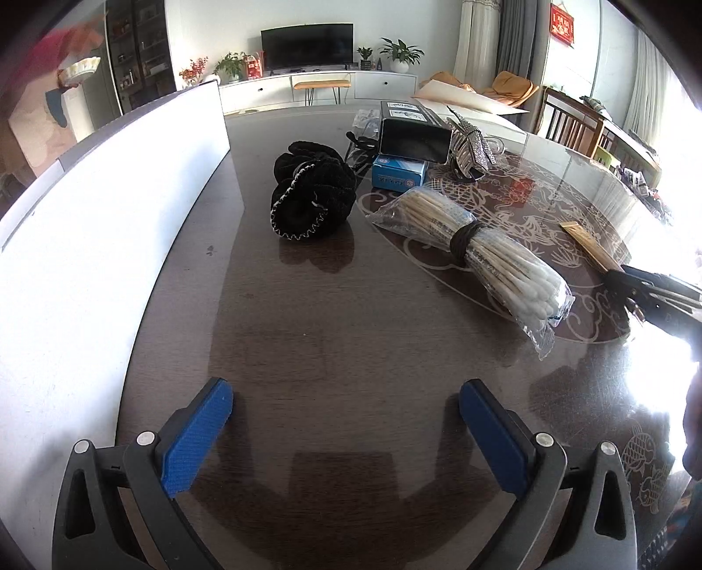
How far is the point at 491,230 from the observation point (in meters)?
0.14

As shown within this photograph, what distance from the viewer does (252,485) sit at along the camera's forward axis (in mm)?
90

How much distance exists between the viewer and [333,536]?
7.8 centimetres

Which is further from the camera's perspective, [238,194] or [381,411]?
[238,194]

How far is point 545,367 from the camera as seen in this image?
11.8 cm

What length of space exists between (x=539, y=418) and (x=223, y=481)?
15.2 cm

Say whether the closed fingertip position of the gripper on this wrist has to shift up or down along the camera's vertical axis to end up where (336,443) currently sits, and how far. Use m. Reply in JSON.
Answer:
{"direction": "down", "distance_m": 0.023}

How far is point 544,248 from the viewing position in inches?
6.94

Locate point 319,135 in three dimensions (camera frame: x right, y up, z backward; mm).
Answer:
(-32, 217, -298)

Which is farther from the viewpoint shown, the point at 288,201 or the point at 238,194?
the point at 238,194

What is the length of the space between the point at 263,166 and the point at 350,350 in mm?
221

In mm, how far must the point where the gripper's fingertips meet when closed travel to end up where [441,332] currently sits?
54

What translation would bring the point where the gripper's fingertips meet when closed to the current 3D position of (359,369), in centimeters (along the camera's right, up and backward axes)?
(0.7, 0.5, 0.9)

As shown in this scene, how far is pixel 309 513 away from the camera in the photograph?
0.08 m

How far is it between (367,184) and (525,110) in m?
2.60

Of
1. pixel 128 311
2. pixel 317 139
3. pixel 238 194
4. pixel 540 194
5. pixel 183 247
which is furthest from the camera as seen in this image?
pixel 317 139

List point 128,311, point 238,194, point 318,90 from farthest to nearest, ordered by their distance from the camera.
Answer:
point 318,90, point 238,194, point 128,311

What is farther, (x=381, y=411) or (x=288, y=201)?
(x=288, y=201)

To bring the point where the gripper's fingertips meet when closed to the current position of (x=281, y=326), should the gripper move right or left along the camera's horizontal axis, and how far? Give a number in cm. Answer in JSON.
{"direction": "left", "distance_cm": 3.2}

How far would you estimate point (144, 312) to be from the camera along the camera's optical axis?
139 millimetres

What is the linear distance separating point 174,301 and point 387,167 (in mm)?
181

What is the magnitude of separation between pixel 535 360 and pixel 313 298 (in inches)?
5.09

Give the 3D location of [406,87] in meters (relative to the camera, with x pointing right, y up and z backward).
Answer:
(0.590, 2.065, -1.917)

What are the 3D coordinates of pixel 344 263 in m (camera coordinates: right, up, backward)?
(0.000, 0.025, -0.161)

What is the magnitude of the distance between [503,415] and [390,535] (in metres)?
0.07

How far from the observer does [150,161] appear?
12.8cm

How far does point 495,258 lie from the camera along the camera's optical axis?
127 mm
